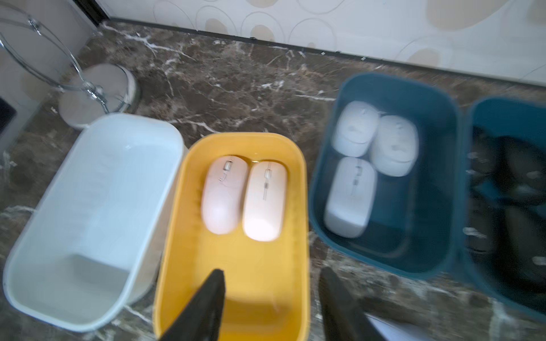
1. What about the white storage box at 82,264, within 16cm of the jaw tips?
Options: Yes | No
No
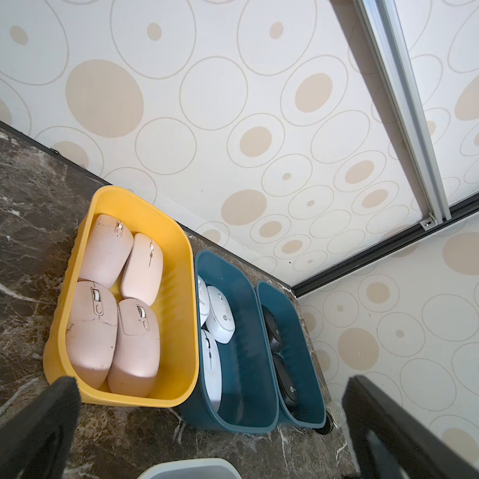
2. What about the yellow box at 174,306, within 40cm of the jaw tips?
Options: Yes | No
Yes
